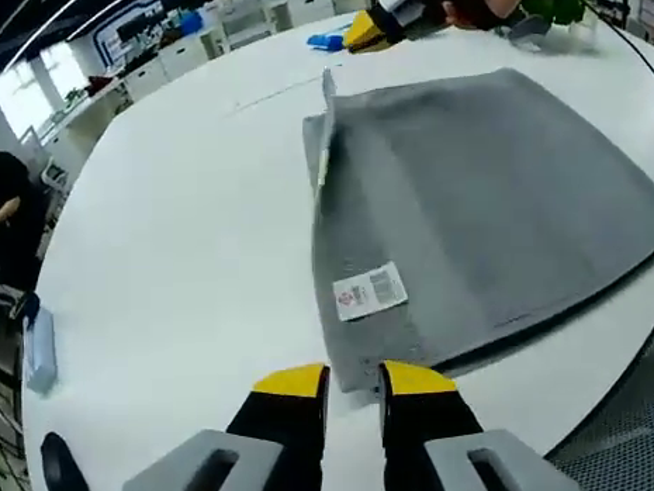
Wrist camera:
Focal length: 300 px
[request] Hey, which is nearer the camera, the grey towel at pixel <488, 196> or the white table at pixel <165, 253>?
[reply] the grey towel
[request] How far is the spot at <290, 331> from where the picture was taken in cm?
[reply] 20.3 cm
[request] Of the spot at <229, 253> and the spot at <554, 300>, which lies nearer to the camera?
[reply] the spot at <554, 300>
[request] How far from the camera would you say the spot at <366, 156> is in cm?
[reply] 29.2 cm
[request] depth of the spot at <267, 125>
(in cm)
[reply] 39.0 cm
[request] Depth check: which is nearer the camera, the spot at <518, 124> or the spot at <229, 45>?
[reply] the spot at <518, 124>
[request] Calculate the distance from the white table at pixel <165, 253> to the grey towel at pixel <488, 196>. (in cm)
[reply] 32.2 cm
